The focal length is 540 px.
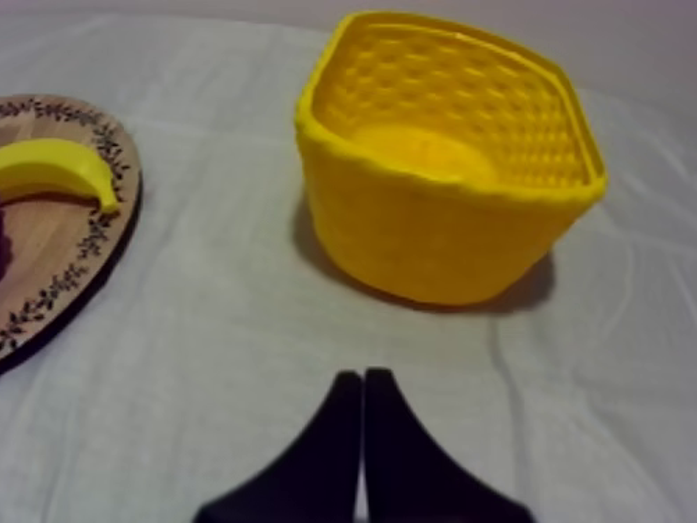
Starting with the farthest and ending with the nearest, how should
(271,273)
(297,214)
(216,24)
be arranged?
1. (216,24)
2. (297,214)
3. (271,273)

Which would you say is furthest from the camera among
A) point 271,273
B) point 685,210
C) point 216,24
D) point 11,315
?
point 216,24

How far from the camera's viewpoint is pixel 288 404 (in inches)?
11.03

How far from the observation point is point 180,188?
0.382 m

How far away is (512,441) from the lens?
0.280m

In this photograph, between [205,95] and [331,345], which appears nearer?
[331,345]

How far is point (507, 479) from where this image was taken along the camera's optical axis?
0.264 m

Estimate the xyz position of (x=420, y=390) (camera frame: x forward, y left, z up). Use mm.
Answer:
(297, -40, -72)

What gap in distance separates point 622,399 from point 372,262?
18.4 centimetres

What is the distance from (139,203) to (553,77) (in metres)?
0.329

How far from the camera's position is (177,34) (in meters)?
0.559

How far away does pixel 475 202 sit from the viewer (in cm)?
25.5

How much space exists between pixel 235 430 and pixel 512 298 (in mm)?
201

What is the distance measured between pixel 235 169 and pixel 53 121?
0.176 meters

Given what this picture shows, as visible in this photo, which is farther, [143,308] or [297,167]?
[297,167]

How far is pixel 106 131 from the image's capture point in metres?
0.397

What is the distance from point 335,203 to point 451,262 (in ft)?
0.232

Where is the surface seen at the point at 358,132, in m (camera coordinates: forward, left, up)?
(0.446, -0.008, 0.108)

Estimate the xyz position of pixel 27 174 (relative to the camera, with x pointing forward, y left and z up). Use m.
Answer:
(0.330, 0.228, 0.061)

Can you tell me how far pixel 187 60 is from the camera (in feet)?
1.689

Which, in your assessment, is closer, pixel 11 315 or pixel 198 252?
pixel 11 315

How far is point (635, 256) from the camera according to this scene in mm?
406

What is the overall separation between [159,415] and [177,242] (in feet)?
0.410
